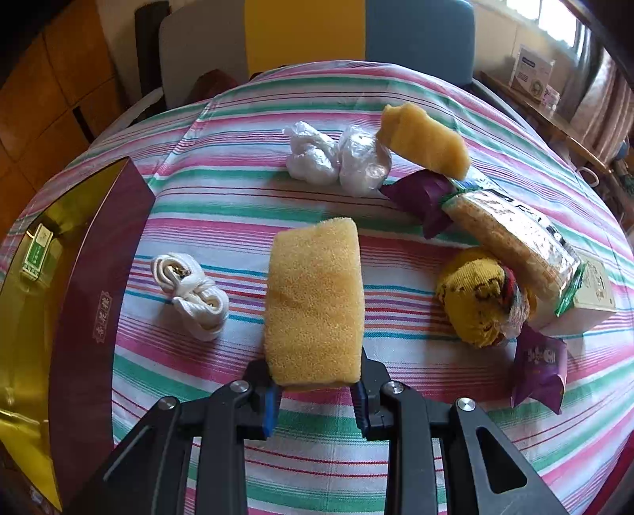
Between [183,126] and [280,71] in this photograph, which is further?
[280,71]

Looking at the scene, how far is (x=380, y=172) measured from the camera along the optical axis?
0.15 metres

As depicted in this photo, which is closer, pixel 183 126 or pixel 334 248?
pixel 334 248

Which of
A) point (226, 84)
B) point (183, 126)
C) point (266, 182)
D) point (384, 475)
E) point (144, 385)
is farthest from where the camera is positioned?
point (226, 84)

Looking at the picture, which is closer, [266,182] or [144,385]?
[144,385]

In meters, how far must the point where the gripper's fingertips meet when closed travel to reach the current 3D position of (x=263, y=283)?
0.05

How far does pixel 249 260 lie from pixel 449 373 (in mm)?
144

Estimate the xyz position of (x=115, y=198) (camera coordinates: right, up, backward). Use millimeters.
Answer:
(-153, 60, -132)

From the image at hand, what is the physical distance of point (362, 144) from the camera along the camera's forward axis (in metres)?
0.16

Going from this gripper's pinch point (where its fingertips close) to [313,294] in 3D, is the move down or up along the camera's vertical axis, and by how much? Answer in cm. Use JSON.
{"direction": "up", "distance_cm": 3.0}

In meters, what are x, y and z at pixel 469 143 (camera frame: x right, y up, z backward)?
(0.196, 0.169, -0.229)

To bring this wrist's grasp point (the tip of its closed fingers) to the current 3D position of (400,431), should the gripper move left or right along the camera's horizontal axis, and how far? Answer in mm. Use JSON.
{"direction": "right", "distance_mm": 23}

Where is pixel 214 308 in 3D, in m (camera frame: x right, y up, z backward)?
(-0.050, -0.016, -0.113)

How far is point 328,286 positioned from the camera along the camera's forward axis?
0.08 m

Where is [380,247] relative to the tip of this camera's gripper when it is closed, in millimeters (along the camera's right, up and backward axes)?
(43, 56, -32)

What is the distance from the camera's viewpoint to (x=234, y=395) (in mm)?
72

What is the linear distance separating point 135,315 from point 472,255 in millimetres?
221

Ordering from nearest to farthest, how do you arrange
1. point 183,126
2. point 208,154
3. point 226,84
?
point 208,154 < point 183,126 < point 226,84

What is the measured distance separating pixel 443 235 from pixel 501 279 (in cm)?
8.3

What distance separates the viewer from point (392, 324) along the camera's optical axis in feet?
0.44

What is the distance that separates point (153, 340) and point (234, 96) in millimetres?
334

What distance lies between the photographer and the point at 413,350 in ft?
0.41

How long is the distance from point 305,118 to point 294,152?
0.11m

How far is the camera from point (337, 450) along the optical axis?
10.1 centimetres

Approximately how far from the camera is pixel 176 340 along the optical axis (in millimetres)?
128

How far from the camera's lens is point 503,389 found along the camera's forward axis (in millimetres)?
108

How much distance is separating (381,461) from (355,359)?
74 millimetres
